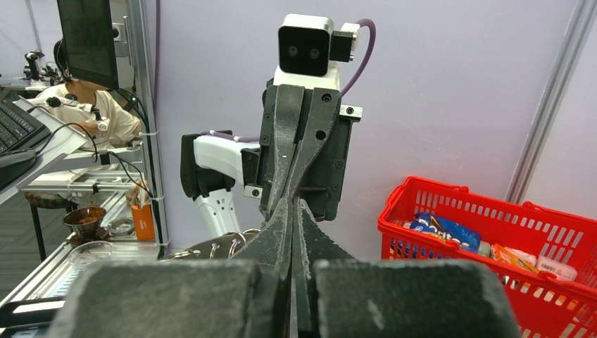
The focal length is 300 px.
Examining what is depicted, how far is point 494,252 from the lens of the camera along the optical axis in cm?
73.8

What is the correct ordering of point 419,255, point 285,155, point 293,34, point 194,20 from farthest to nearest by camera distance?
point 194,20, point 419,255, point 293,34, point 285,155

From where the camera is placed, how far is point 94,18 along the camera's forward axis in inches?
21.63

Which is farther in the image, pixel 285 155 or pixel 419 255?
pixel 419 255

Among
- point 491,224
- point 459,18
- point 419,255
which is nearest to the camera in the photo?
point 419,255

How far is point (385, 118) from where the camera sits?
0.792 meters

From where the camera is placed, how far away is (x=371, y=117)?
789 millimetres

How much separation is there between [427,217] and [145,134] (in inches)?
29.52

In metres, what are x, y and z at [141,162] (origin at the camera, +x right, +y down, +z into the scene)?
(-0.390, -0.019, 0.755)

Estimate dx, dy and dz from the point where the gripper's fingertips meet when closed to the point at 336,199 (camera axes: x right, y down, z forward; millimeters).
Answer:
(33, 6, 89)

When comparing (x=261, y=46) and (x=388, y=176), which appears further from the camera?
(x=388, y=176)

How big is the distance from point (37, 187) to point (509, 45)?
5.872 feet

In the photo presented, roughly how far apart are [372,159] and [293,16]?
2.090ft

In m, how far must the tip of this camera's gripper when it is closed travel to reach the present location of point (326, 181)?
0.089

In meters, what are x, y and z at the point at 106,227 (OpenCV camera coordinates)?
(-0.590, 0.178, 0.932)

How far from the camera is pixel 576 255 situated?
71.2cm

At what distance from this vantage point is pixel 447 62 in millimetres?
748

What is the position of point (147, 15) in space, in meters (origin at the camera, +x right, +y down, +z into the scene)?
(-0.320, -0.330, 0.642)

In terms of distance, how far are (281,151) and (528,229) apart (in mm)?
816

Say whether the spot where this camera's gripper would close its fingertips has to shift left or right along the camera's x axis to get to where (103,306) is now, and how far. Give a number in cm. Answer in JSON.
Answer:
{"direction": "left", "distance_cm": 1.8}

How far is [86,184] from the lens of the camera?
1.190 metres

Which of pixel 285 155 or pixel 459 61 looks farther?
pixel 459 61

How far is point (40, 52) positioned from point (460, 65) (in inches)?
161.68

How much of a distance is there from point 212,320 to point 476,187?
1.019m

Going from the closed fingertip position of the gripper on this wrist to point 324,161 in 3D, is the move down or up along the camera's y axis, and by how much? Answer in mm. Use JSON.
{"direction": "up", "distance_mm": 24}

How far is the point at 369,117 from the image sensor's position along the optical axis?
78.8cm

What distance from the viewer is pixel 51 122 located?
58.6 cm
